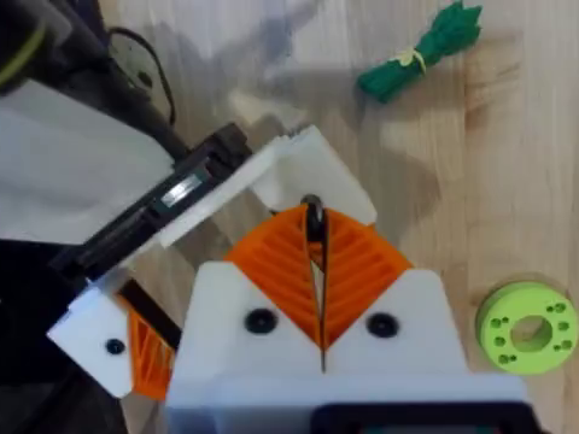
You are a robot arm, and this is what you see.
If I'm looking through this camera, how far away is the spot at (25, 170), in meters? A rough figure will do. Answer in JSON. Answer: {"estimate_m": 0.14}
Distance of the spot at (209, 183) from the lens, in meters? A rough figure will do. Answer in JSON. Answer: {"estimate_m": 0.19}
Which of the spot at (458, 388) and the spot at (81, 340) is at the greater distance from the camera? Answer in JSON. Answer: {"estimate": "spot at (81, 340)"}
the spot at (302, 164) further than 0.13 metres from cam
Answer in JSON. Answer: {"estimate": true}
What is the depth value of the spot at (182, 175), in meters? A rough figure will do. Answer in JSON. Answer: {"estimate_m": 0.19}
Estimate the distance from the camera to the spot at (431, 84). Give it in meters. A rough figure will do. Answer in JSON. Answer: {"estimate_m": 0.35}
